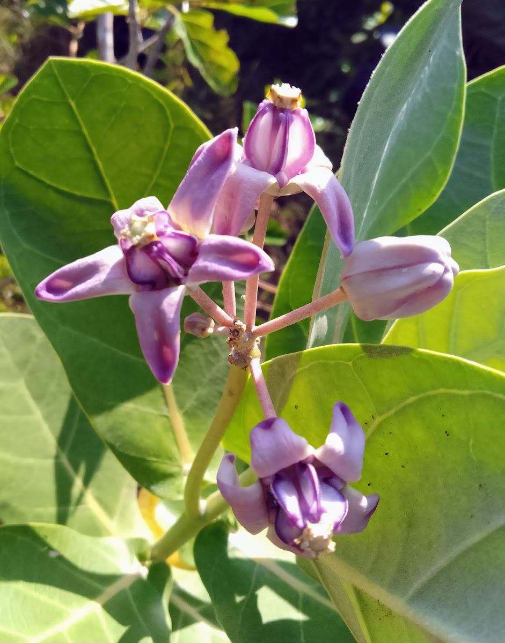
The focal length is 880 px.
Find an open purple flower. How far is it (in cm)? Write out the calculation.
Position in the image: (165, 256)
Opposite edges: (72, 301), (236, 133)
Apparent size = sqrt((236 - 72)**2 + (301 - 133)**2) = 235 px
Real size ~ 4.0 cm
Distance from the camera = focal length * real size / apparent size = 880 * 4.0 / 235 = 15.0 cm
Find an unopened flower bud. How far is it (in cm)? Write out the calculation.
Position in the image: (397, 276)
Opposite edges: (342, 289), (455, 263)
Apparent size = sqrt((455 - 342)**2 + (289 - 263)**2) = 116 px
Real size ~ 2.0 cm
Distance from the camera = focal length * real size / apparent size = 880 * 2.0 / 116 = 15.2 cm
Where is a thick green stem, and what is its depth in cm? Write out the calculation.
Position in the image: (213, 440)
Opposite edges: (181, 518), (240, 368)
Apparent size = sqrt((240 - 181)**2 + (518 - 368)**2) = 161 px
Real size ~ 3.3 cm
Distance from the camera = focal length * real size / apparent size = 880 * 3.3 / 161 = 18.0 cm
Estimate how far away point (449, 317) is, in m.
0.187
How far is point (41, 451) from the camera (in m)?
0.263
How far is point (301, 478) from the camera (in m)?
0.147
